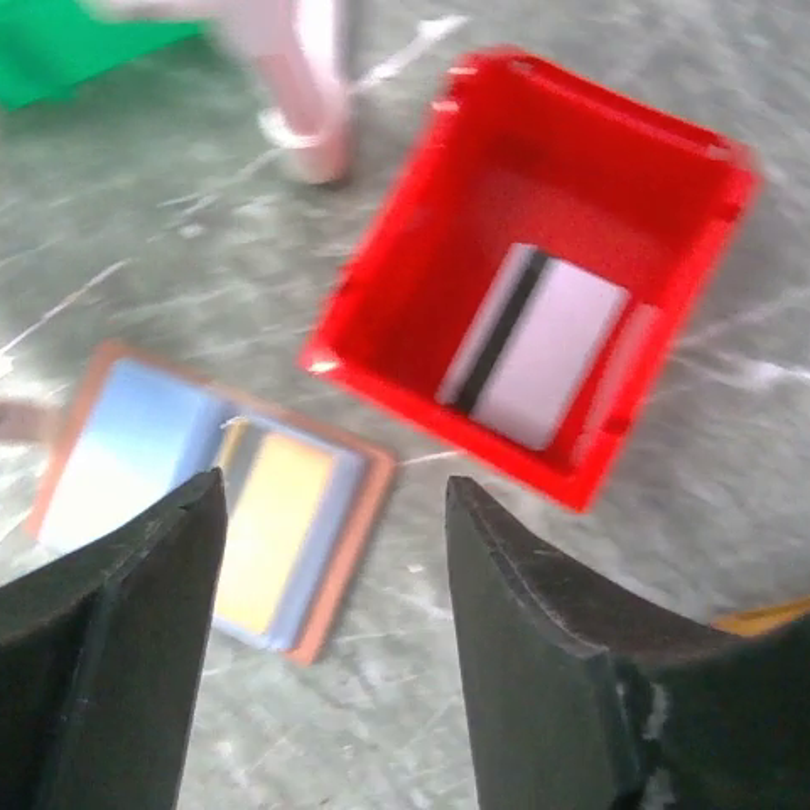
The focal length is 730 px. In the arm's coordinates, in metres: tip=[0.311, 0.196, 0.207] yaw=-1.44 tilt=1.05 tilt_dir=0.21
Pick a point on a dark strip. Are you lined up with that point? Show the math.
Dark strip: at (502, 329)
Spot straight below the gripper: (403, 513)
Error right in the image ≈ 0.048 m
Error up in the image ≈ 0.084 m
Image right, in the arm's axes = (cos(yaw), sin(yaw)) = (cos(-1.44), sin(-1.44)) = (0.130, -0.991)
Image up, in the arm's axes = (-sin(yaw), cos(yaw)) = (0.991, 0.130)
Move = error right × image right + error up × image up = 0.048 × (0.130, -0.991) + 0.084 × (0.991, 0.130) = (0.089, -0.037) m
Goal = tip + move = (0.311, 0.196) + (0.089, -0.037) = (0.400, 0.159) m
Distance to move = √(0.089² + (-0.037)²) = 0.096 m
Lined up (within 0.02 m)? 0.096 ≥ 0.02, so no
